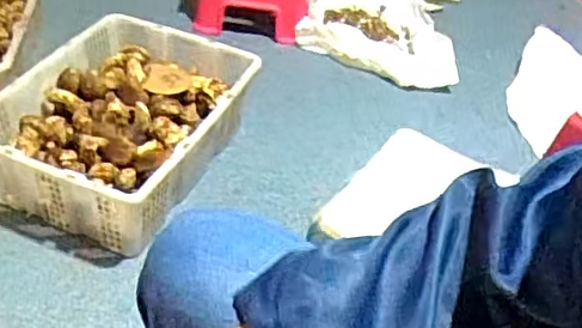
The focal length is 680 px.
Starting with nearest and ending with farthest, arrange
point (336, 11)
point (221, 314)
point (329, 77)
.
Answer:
1. point (221, 314)
2. point (329, 77)
3. point (336, 11)

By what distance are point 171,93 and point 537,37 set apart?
877 mm

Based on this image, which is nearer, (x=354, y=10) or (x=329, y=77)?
(x=329, y=77)

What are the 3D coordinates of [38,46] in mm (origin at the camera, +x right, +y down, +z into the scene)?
(-510, -239, 1352)

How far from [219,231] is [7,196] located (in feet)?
2.574

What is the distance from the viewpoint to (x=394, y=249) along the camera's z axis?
1.329 feet

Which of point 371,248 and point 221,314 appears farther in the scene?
point 221,314

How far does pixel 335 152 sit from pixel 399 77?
318mm

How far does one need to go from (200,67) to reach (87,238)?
1.352 ft

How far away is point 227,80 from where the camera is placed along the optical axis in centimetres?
131.5

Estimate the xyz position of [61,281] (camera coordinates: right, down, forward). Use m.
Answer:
(-0.353, 0.181, 1.017)

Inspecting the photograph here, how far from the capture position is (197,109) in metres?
1.279

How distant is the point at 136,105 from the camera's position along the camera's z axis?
1.234 m

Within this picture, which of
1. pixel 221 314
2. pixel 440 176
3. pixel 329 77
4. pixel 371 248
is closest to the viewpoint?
pixel 371 248

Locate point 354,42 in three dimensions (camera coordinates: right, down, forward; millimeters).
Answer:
(143, -277, 1595)

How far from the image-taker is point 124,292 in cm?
102.3

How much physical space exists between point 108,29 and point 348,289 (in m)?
1.049

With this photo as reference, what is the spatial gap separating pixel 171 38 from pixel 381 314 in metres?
1.029

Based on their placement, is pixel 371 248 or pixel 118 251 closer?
pixel 371 248

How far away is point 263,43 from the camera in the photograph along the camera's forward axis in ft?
5.071

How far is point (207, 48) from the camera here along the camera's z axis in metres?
1.298

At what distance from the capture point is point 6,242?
3.492ft

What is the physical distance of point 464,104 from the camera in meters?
1.530
